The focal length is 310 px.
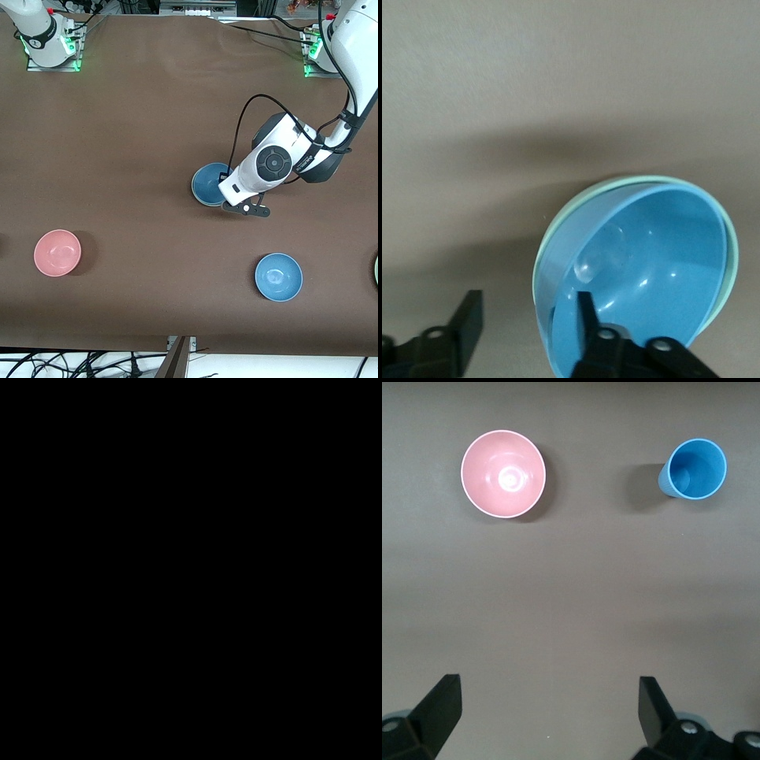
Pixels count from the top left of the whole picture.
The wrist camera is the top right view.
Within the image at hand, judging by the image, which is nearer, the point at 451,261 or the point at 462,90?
the point at 462,90

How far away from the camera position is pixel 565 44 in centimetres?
20.0

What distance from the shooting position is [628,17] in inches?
7.98

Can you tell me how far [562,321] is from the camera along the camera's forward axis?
197 millimetres

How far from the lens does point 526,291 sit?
24.5cm

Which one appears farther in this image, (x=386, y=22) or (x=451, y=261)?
(x=451, y=261)

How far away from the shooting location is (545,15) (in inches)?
7.60

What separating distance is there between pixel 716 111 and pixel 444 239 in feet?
0.730

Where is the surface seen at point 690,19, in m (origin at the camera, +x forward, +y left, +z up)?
(0.210, -0.079, 0.113)

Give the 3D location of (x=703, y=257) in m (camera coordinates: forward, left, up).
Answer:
(0.214, -0.090, -0.046)

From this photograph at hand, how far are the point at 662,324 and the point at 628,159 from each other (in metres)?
0.121

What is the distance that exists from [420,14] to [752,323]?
371 mm

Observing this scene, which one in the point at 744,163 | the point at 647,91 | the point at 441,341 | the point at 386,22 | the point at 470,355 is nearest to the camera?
the point at 441,341

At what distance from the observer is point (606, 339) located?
0.112m

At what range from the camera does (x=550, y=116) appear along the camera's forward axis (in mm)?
211

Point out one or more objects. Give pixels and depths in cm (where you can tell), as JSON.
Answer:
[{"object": "blue bowl", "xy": [655, 259], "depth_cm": 23.2}, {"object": "green bowl", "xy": [632, 180]}]

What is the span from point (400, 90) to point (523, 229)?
0.126m

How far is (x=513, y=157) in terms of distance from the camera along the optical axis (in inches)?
8.42
